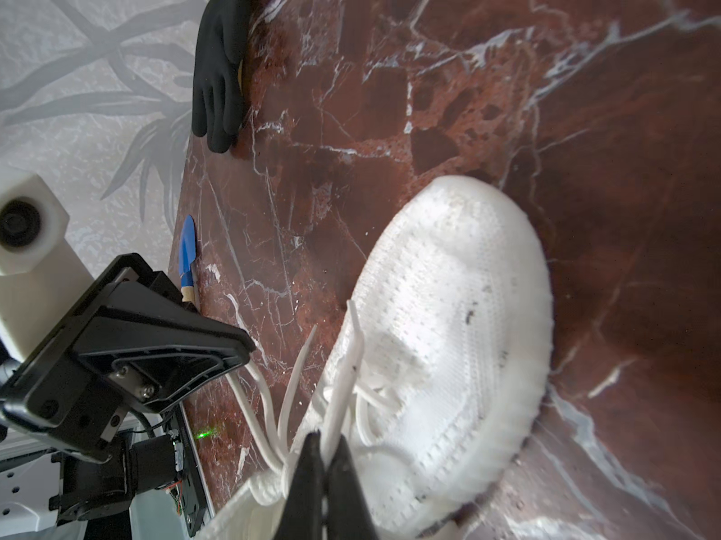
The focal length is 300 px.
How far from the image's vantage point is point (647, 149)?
0.116 m

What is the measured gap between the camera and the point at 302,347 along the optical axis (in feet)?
0.792

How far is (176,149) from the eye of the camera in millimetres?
526

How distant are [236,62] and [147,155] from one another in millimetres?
318

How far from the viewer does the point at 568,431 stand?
127 mm

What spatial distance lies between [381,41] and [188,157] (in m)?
0.410

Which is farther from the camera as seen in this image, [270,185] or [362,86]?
[270,185]

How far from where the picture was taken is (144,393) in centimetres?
15.7

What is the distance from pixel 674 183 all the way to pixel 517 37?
0.083 meters

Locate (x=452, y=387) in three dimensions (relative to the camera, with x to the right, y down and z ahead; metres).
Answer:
(0.035, 0.043, 0.124)

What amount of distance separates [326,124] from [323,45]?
0.061m

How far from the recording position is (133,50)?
1.417ft

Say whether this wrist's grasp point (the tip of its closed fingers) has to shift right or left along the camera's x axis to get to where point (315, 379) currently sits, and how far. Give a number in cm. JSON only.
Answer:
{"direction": "left", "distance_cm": 2.3}

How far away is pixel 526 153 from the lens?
14.0 cm

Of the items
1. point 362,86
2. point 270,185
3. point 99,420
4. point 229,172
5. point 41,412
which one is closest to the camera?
point 41,412

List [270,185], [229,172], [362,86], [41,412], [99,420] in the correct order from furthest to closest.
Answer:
[229,172] → [270,185] → [362,86] → [99,420] → [41,412]

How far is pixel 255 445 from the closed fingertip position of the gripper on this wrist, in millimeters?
248

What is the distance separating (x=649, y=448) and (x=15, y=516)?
1.688 feet

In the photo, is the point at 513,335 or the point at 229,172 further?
the point at 229,172

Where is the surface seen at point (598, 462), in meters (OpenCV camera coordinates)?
(0.084, 0.065, 0.121)

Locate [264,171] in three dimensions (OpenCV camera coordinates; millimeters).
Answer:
(-97, -92, 295)

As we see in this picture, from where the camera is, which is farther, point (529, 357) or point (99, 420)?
point (99, 420)

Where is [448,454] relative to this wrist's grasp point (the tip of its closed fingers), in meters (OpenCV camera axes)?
(0.048, 0.019, 0.036)

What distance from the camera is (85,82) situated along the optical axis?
41.2cm

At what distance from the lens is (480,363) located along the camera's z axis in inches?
4.73

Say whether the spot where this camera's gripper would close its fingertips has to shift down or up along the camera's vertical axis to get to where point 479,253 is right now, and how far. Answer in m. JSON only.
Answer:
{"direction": "up", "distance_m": 0.057}

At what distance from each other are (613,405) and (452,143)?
0.121m
